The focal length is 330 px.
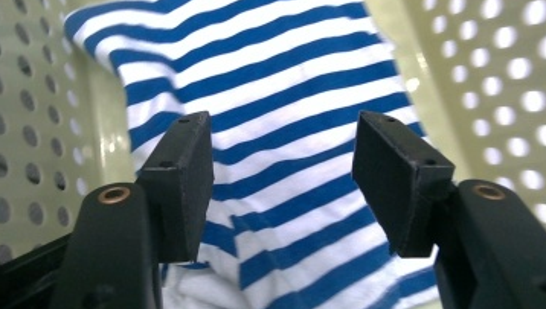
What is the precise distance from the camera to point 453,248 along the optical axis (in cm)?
7.4

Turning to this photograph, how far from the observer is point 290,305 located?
0.121 metres

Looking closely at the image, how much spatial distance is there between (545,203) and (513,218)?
0.322ft

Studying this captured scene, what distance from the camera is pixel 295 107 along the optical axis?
166 millimetres

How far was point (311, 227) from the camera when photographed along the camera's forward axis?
0.485ft

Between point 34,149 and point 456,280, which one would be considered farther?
point 34,149

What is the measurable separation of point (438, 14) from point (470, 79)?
0.135ft

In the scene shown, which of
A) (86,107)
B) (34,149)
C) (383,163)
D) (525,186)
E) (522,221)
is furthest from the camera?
(86,107)

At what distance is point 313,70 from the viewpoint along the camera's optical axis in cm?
17.0

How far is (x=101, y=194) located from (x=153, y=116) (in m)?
0.077

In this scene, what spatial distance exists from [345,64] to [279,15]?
43mm

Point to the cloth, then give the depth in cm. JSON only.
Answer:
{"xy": [287, 121], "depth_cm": 16.5}

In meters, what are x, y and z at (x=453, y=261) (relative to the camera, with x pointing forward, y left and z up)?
(0.074, -0.040, -0.024)

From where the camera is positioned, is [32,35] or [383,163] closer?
[383,163]

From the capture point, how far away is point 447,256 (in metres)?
0.076

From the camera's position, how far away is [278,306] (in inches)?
4.70

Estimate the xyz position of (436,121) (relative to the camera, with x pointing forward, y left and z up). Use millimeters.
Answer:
(188, -92, 19)

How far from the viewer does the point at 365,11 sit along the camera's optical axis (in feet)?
0.604
